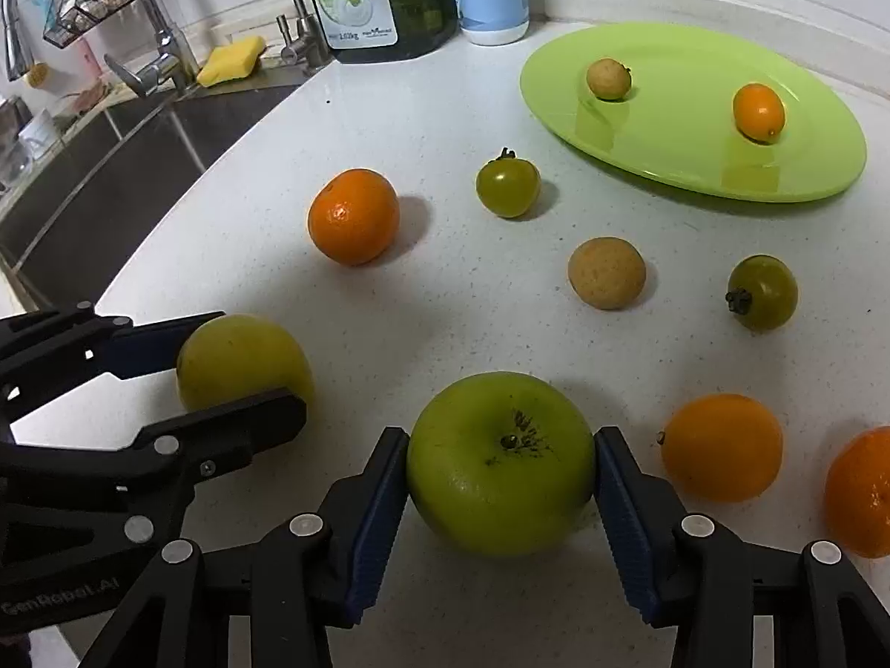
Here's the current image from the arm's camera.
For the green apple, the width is 4.3cm.
